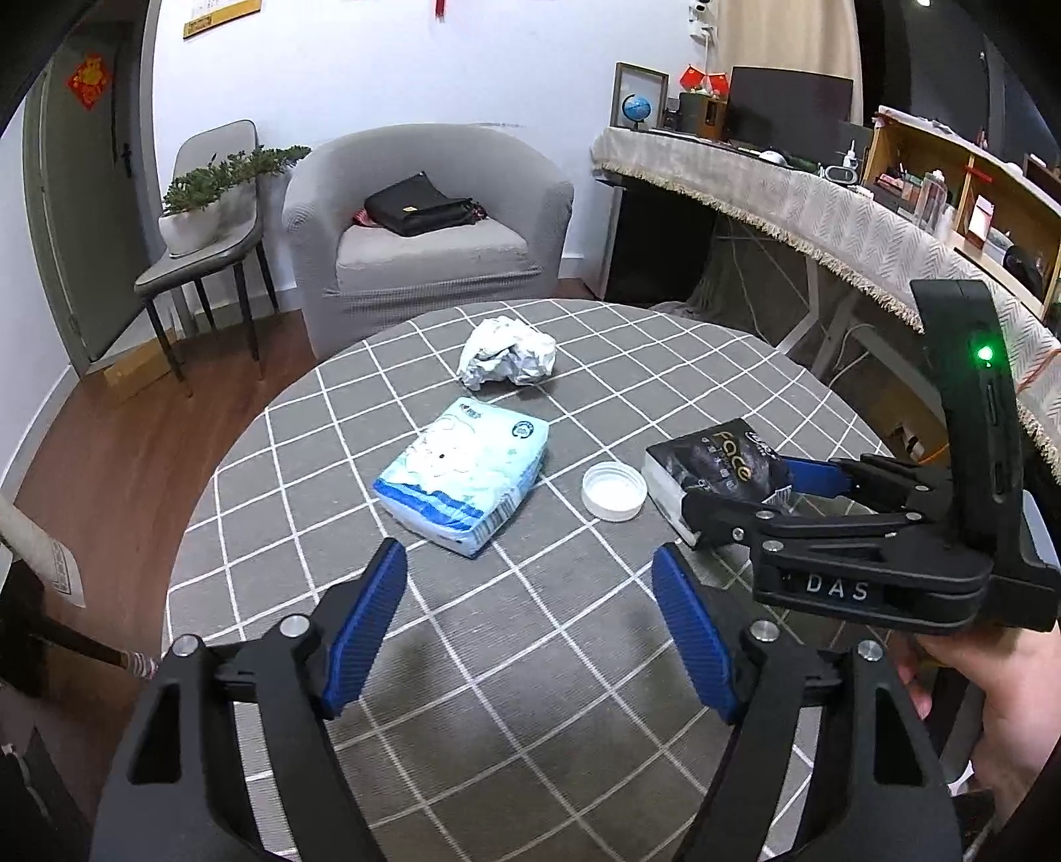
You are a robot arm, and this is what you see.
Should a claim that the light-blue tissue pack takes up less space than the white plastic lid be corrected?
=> Yes.
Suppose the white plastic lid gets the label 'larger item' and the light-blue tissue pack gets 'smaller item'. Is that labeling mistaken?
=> Yes.
